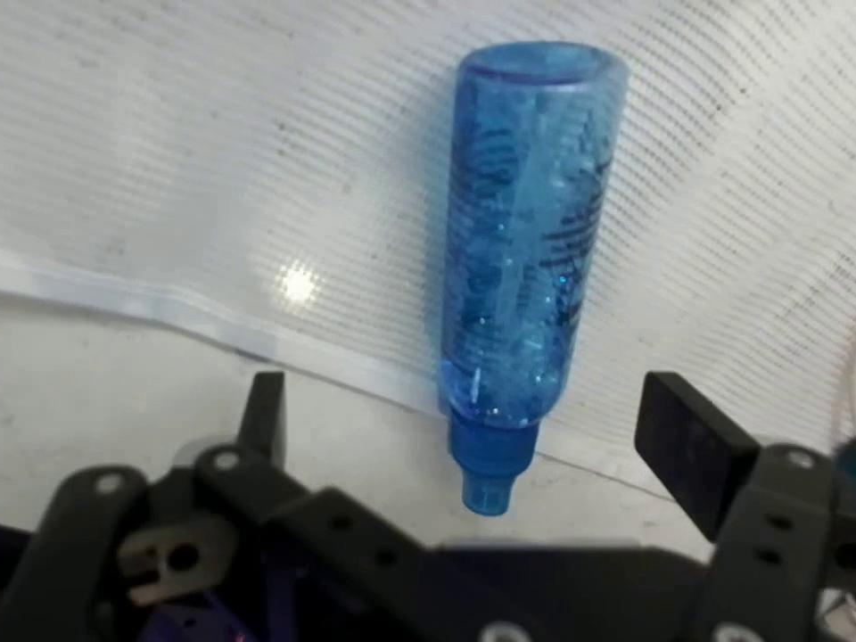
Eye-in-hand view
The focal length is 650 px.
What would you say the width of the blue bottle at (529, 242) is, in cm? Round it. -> 3
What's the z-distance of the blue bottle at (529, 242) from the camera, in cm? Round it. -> 13
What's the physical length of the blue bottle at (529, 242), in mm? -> 110
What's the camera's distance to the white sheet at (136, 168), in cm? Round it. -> 14
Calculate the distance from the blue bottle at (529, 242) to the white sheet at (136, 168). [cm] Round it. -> 8
